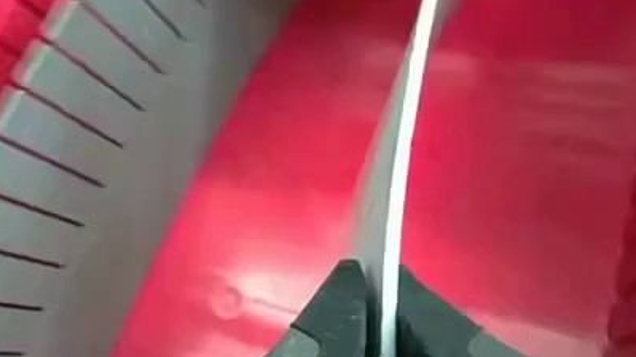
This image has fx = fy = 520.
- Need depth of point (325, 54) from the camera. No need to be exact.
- 18 in
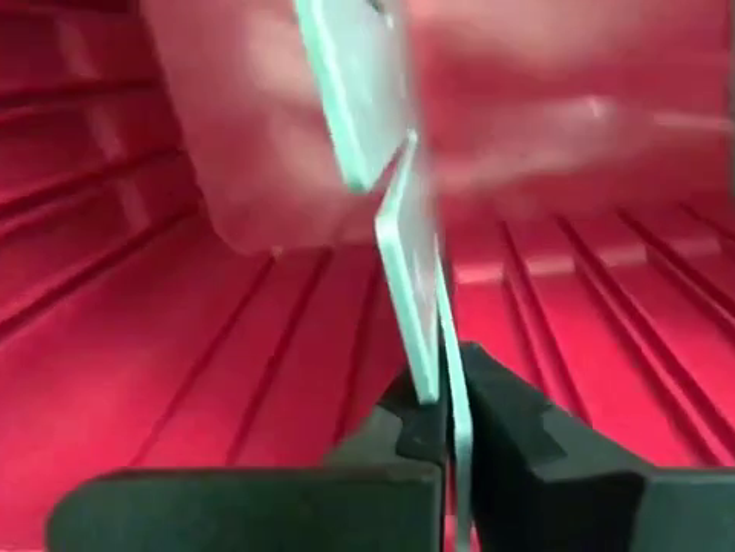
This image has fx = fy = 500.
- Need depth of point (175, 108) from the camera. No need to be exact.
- 10 in
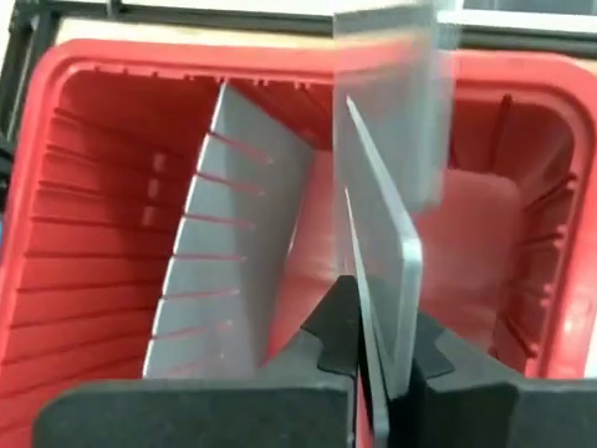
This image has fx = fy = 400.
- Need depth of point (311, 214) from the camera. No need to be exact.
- 16 in
